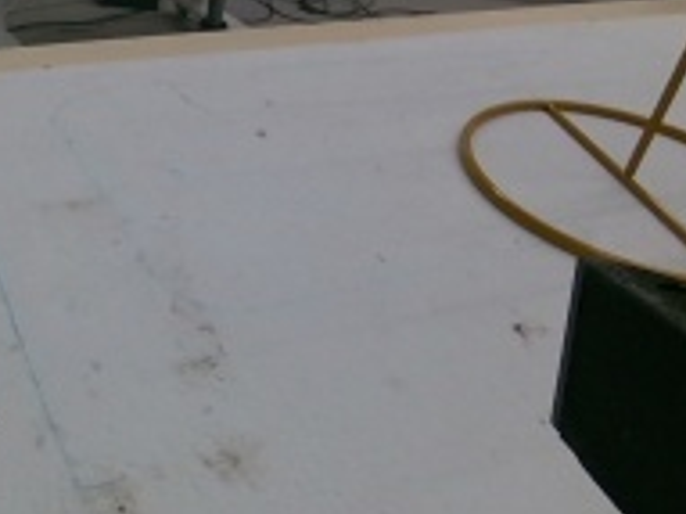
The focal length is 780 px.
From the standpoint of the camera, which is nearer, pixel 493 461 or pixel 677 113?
pixel 493 461

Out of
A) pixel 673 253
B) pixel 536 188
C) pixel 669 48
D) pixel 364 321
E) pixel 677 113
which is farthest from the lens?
pixel 669 48

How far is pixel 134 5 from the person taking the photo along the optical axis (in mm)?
2188

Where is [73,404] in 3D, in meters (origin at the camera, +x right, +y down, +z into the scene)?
(-0.082, 0.045, 0.227)

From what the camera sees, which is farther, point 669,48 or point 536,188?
point 669,48

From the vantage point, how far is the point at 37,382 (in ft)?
0.754

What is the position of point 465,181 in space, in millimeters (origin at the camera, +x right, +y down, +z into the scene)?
(54, -35, 380)

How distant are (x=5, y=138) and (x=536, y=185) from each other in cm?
24.9

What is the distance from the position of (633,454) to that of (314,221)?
0.246 meters

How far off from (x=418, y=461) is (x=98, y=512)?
0.313 feet

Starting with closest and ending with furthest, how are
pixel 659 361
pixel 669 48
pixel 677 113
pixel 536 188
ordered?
1. pixel 659 361
2. pixel 536 188
3. pixel 677 113
4. pixel 669 48

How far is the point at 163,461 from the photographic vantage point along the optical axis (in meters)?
0.218

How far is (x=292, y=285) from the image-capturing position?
293 mm

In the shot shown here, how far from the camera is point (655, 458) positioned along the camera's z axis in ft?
0.289

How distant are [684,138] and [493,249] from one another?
0.582ft

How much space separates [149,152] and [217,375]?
140mm

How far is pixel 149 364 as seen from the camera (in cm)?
24.6

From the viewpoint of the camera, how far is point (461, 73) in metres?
0.485

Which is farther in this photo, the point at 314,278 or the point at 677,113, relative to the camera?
the point at 677,113

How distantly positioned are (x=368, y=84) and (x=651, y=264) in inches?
7.07

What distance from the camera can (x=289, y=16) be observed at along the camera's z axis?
7.511 feet

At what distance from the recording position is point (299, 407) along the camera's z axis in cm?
24.6

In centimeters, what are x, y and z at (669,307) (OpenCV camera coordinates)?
(3.3, 0.5, 8.9)
